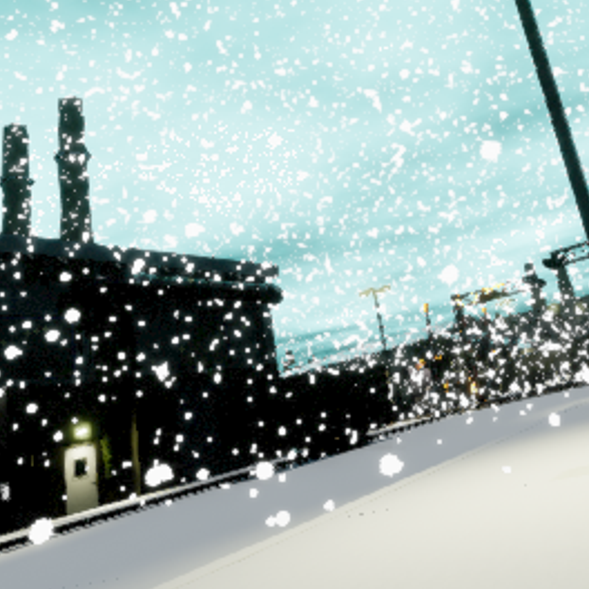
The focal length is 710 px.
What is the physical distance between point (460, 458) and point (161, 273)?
27151 mm

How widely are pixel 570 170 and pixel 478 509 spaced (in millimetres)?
4036

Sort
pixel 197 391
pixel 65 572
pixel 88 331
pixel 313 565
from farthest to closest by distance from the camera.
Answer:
pixel 197 391
pixel 88 331
pixel 65 572
pixel 313 565

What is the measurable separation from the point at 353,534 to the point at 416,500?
168 cm

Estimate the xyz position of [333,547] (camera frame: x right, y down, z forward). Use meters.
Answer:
(0.49, 2.37, 7.86)

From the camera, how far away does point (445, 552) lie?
6.15 meters

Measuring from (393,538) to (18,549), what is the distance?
749 inches

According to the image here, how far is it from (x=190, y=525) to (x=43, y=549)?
558cm

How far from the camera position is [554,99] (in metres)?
8.60

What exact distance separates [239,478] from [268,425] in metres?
3.02

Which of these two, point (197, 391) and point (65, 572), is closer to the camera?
point (65, 572)

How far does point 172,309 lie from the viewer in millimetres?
39065

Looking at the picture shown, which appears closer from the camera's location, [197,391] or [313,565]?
[313,565]

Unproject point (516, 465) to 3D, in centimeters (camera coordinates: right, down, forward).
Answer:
(331, 238, 1080)

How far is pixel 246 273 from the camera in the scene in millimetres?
42694

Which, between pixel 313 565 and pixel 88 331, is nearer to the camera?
pixel 313 565

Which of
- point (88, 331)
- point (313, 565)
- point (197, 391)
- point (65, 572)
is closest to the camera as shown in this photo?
point (313, 565)

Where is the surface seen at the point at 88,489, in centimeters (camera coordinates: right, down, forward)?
(-780, 723, 3336)

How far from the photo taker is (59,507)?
32106mm

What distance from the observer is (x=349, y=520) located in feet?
31.3

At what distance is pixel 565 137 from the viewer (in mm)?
8526

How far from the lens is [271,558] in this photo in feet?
27.0

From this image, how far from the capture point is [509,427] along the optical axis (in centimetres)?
2447
